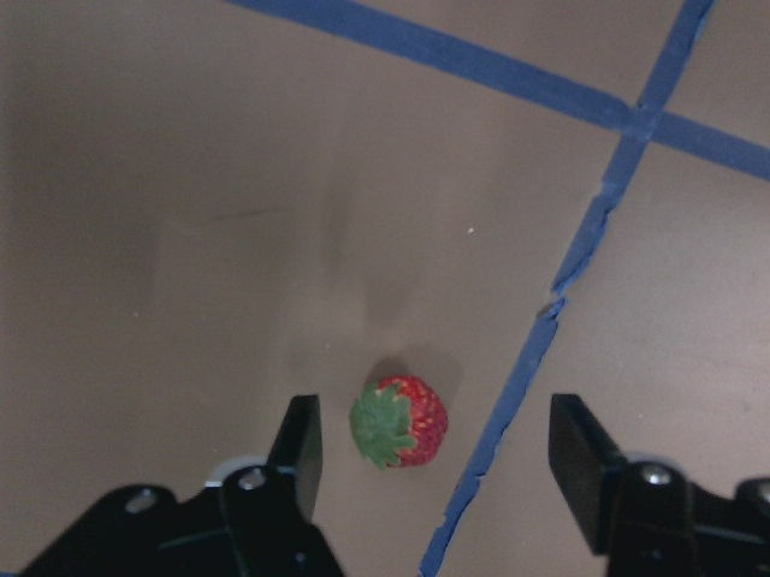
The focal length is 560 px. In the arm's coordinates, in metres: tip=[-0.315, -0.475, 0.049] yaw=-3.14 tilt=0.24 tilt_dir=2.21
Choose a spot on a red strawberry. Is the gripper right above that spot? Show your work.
Red strawberry: at (400, 421)
Where the gripper would land: (410, 343)
Error right in the picture ≈ -0.007 m
Error up in the picture ≈ -0.016 m
Picture right, in the arm's axes = (cos(yaw), sin(yaw)) = (cos(-3.14), sin(-3.14)) = (-1.000, -0.002)
Picture up, in the arm's axes = (-sin(yaw), cos(yaw)) = (0.002, -1.000)
Move = error right × picture right + error up × picture up = -0.007 × (-1.000, -0.002) + (-0.016) × (0.002, -1.000) = (0.007, 0.016) m
New position = tip + move = (-0.315, -0.475) + (0.007, 0.016) = (-0.308, -0.459) m
Distance to move = √(0.007² + 0.016²) = 0.017 m
Lined up (within 0.02 m)? 0.017 < 0.02, so yes
